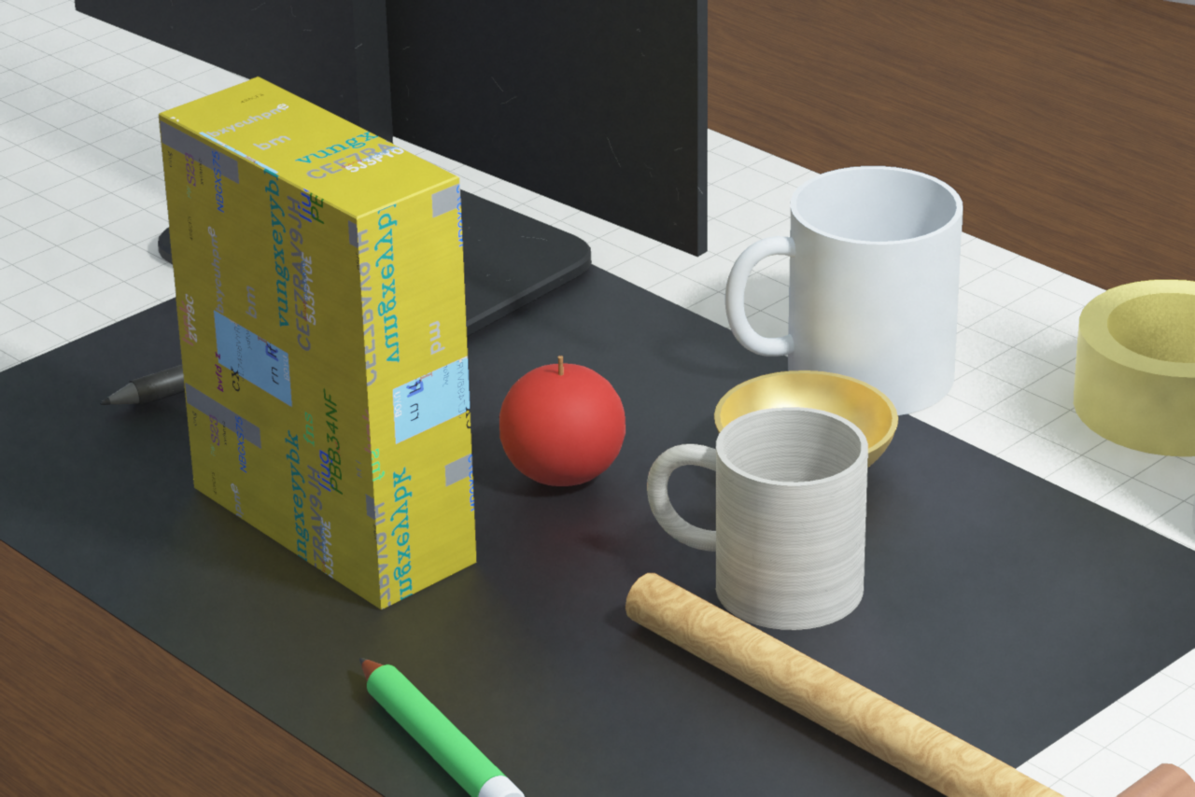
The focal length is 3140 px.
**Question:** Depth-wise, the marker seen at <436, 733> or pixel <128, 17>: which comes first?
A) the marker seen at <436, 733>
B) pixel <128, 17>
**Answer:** A

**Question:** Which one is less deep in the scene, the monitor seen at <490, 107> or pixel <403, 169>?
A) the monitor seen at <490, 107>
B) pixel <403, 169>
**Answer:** B

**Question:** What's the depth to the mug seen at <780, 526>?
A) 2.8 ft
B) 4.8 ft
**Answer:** B

